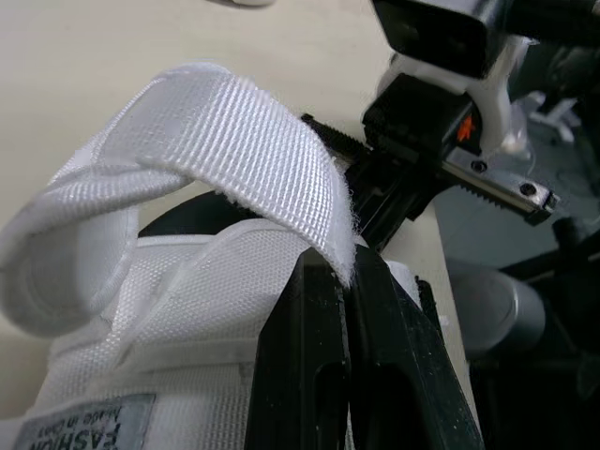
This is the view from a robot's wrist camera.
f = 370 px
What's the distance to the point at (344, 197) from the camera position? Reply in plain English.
Maybe 8 cm.
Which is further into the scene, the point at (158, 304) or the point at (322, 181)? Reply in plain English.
The point at (158, 304) is further away.
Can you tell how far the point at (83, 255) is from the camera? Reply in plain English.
8 cm.
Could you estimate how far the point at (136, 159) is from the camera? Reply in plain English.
6 cm or so.
